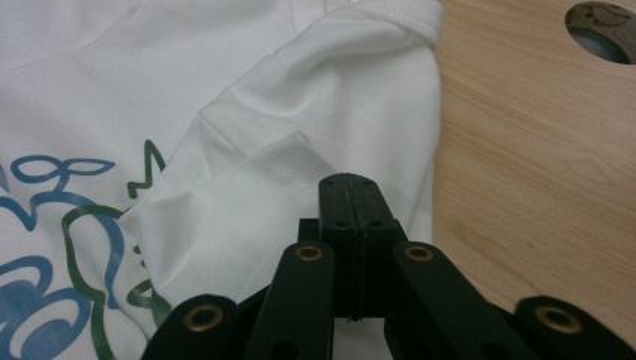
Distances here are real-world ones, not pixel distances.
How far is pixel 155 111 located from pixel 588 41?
0.23 meters

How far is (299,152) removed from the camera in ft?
0.37

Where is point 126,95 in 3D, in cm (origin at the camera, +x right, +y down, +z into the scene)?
(-8.6, -3.8, 14.7)

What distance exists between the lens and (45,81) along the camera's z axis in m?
0.15

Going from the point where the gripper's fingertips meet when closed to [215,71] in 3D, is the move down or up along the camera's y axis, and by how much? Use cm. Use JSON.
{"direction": "up", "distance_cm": 5.8}

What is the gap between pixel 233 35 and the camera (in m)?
0.17

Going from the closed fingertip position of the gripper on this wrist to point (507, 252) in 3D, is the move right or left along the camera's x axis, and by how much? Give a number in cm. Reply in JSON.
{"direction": "right", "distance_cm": 6.3}

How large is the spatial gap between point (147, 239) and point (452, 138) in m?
0.12

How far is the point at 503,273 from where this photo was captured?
119 millimetres

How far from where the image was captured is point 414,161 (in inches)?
4.66

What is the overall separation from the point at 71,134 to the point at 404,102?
0.14 m

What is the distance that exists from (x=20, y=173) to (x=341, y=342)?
5.46 inches

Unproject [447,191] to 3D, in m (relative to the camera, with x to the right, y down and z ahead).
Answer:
(0.053, 0.005, 0.131)

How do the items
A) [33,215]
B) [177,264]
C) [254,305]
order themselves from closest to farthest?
1. [254,305]
2. [177,264]
3. [33,215]

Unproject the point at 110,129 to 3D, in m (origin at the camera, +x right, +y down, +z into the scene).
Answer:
(-0.088, -0.021, 0.138)

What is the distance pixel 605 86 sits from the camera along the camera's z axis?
0.16m

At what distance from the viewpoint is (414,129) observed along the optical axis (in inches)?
4.94

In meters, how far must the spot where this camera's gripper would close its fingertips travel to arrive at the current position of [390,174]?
0.02

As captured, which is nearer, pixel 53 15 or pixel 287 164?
pixel 287 164

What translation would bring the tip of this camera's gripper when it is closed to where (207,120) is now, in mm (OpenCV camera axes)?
(-49, -28, 8)

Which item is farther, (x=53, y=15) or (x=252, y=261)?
(x=53, y=15)

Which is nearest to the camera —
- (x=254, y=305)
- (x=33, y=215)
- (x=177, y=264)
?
(x=254, y=305)

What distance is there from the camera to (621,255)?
123 mm

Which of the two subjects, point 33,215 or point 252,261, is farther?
point 33,215

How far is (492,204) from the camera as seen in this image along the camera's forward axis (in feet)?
0.43

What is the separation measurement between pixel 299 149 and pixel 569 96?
13.8cm

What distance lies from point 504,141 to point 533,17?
0.297 feet
